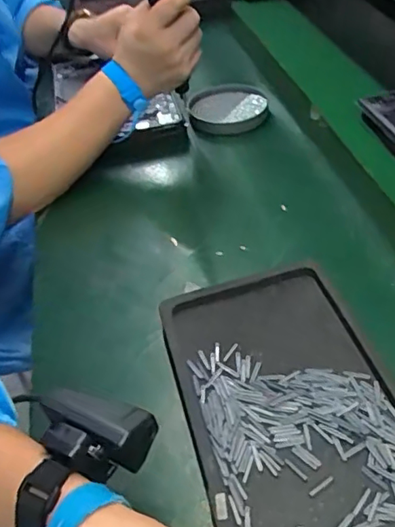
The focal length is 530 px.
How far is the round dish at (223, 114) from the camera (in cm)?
75.8
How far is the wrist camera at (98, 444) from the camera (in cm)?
31.9
